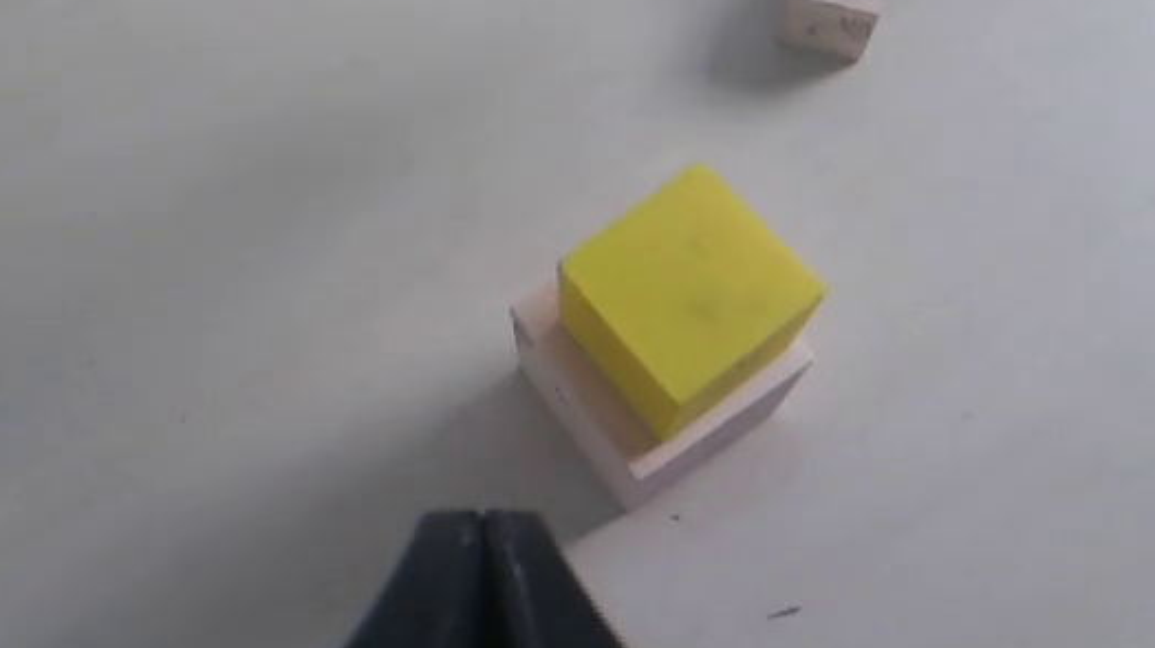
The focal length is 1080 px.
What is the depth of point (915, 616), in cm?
43.1
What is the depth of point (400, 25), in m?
0.547
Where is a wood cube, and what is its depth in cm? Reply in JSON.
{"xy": [684, 296], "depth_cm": 33.7}
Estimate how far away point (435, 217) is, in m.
0.508
